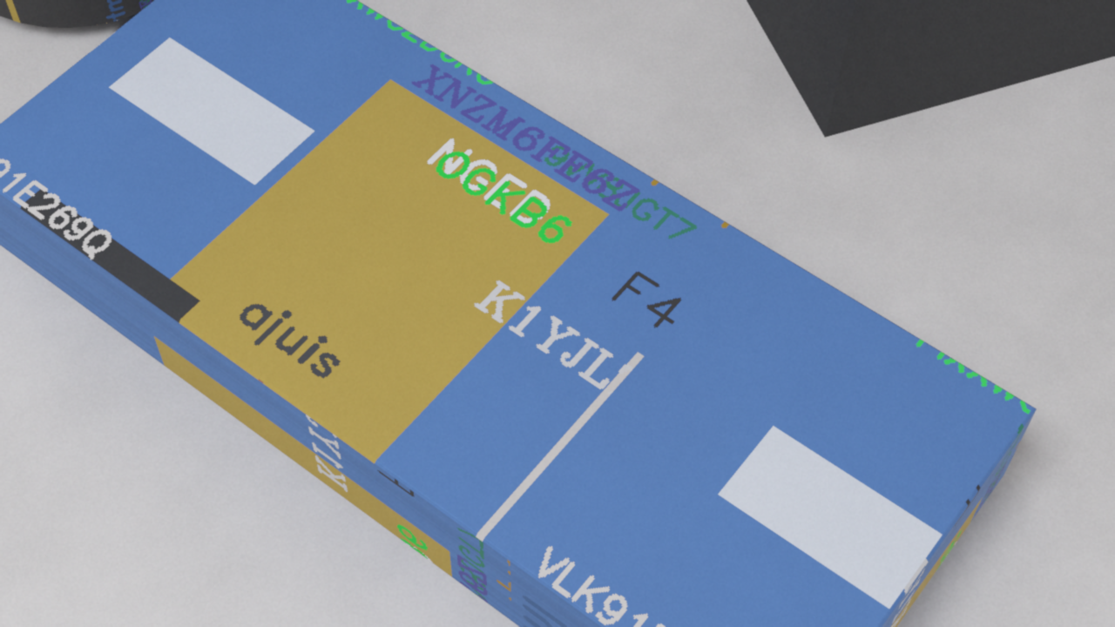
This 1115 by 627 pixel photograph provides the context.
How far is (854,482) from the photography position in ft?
1.23

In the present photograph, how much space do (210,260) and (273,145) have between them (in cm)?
3.8

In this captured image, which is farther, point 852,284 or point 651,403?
point 852,284

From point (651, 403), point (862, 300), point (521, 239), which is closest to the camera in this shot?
point (651, 403)

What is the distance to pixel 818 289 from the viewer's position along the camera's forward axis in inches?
15.89

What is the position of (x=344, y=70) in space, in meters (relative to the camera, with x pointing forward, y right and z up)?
(0.441, -0.056, 0.064)

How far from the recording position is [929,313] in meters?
0.44

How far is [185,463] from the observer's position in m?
0.41

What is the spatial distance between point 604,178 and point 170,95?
116 millimetres

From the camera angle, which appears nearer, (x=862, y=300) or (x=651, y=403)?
(x=651, y=403)

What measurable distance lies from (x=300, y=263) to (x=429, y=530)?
2.89 inches

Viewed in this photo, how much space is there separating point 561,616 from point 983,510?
0.11m

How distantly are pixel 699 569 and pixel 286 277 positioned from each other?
0.12m

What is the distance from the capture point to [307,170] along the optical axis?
422 mm

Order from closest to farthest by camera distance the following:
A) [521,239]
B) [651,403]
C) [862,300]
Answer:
[651,403]
[521,239]
[862,300]

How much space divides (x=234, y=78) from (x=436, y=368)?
4.15 inches

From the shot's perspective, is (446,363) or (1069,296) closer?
(446,363)

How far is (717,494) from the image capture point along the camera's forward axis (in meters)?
0.37

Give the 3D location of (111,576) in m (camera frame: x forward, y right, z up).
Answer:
(0.397, -0.106, -0.062)

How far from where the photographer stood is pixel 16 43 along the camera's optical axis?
491 mm

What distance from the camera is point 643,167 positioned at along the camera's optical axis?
0.47m

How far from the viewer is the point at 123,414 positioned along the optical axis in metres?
0.42

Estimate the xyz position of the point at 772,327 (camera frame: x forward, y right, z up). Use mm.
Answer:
(397, 51, -3)
